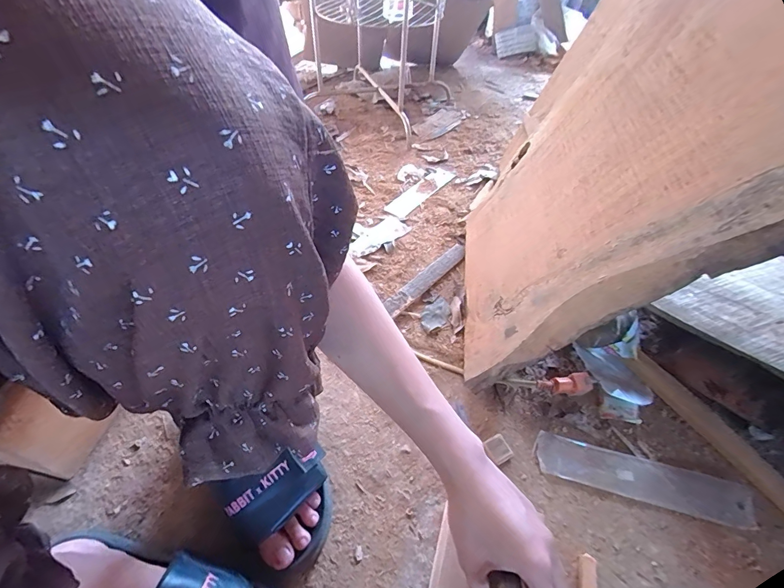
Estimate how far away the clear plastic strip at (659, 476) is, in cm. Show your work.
Endpoints: (534, 450), (753, 510)
Real span ≈ 29.7 cm
Span in the image = √((753 - 534)² + (510 - 450)²) = 227 px
Focal length ≈ 390 px
Depth = focal length × real span / span in the image = 390 × 29.7 / 227 = 51.0 cm
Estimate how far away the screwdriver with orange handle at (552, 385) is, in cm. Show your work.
Endpoints: (497, 383), (589, 374)
Real span ≈ 13.6 cm
Span in the image = √((589 - 497)² + (383 - 374)²) = 92 px
Depth = focal length × real span / span in the image = 390 × 13.6 / 92 = 57.7 cm
